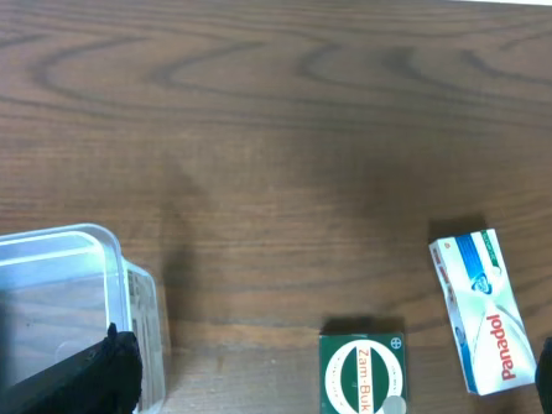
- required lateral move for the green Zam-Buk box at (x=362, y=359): Right
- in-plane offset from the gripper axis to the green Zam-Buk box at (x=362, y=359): Right 1.6 cm, down 14.0 cm
